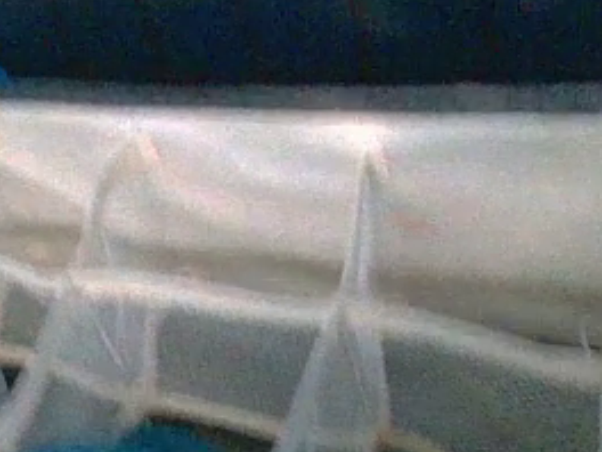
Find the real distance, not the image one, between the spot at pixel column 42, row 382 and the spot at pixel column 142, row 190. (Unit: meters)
approximately 0.074 meters
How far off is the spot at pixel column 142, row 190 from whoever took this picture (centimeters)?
approximately 29.1 centimeters
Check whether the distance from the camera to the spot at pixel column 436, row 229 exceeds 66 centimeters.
no
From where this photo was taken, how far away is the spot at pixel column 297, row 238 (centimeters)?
approximately 28.4 centimeters
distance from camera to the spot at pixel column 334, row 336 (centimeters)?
approximately 23.4 centimeters
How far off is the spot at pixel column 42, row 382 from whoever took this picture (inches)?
approximately 9.8 inches
